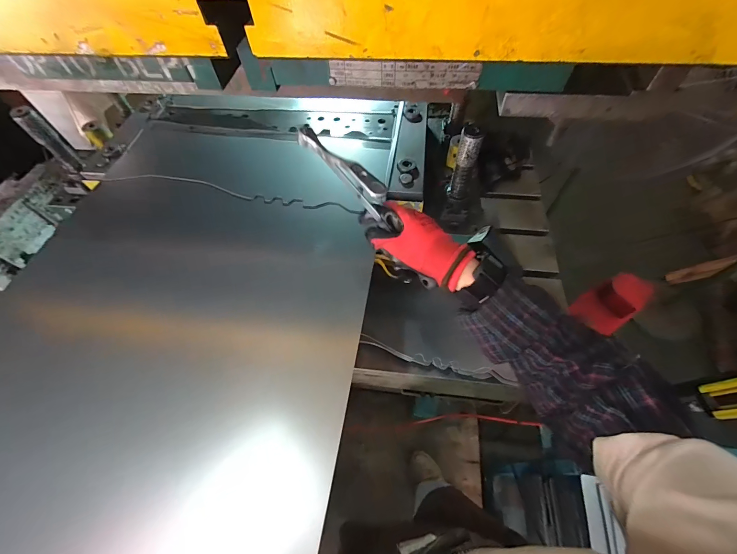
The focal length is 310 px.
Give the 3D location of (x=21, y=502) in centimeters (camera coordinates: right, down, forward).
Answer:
(-59.7, 38.8, 53.3)

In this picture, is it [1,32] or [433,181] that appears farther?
[433,181]

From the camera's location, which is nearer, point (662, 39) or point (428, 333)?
point (662, 39)

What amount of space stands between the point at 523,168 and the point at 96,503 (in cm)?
140.4

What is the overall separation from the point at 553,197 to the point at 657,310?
3.255 ft

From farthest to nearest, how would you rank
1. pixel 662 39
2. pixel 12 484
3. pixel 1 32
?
1. pixel 12 484
2. pixel 1 32
3. pixel 662 39

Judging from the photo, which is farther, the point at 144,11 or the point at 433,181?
the point at 433,181

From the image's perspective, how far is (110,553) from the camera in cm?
63.5

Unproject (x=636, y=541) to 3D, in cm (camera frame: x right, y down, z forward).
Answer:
(18.4, 18.1, 21.2)

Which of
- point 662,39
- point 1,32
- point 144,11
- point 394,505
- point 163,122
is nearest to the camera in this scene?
point 662,39

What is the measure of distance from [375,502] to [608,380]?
3.577 ft

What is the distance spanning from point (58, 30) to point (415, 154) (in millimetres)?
537

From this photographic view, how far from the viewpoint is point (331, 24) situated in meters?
0.229

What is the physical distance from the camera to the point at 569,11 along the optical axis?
0.660 feet

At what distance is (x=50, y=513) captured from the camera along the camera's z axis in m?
0.570

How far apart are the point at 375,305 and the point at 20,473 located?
71.4 centimetres

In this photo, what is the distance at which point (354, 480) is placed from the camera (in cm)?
110.9

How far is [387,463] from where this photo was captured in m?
1.156

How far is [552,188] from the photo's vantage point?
227.8 cm

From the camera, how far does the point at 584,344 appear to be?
32.0 centimetres

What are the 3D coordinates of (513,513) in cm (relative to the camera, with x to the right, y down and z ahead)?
(57.8, 94.3, 123.9)

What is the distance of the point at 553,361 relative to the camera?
1.039 feet

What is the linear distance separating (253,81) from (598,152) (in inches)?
81.39
